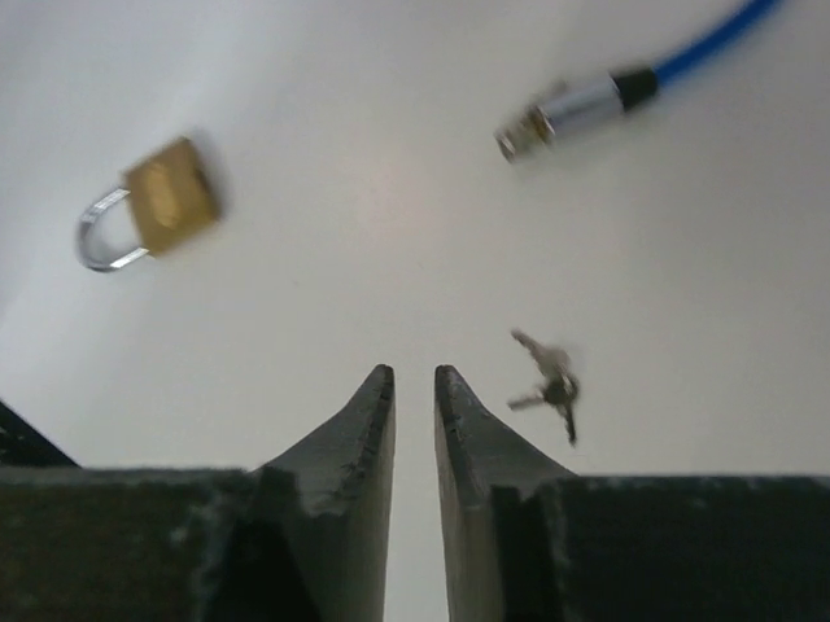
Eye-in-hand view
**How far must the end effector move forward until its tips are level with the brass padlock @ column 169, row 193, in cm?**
19.8 centimeters

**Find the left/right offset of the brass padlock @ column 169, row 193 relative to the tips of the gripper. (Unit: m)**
left by 0.154 meters

